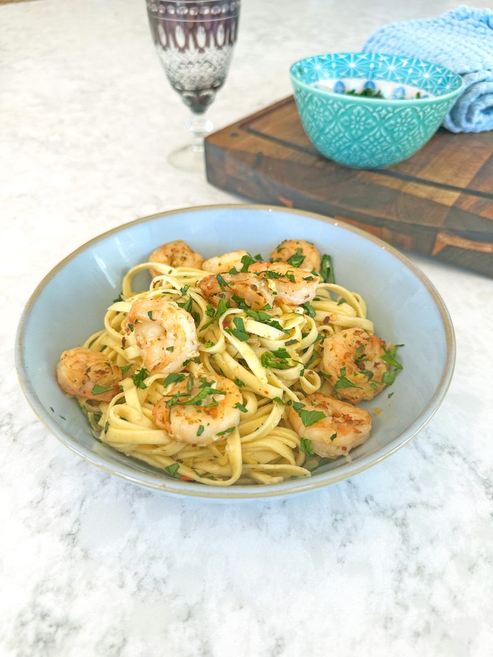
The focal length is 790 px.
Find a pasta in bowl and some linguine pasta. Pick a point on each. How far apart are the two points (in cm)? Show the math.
Pasta in bowl: pixel (239, 343), depth ≈ 40.6 cm
Linguine pasta: pixel (234, 358), depth ≈ 41.5 cm
Offset in the image plane ≈ 0.9 cm
Depth offset = 41.5 - 40.6 = 0.9 cm
Straight-line distance = √(offset in the image plane² + depth offset²) = √(0.9² + 0.9²) = 1.3 cm
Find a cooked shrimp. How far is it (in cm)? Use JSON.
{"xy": [199, 409], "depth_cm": 35.8}
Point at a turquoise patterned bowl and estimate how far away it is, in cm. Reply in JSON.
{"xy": [366, 114], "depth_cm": 50.5}
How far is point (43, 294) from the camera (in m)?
0.410
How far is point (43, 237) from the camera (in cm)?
56.0
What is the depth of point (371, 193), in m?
0.524
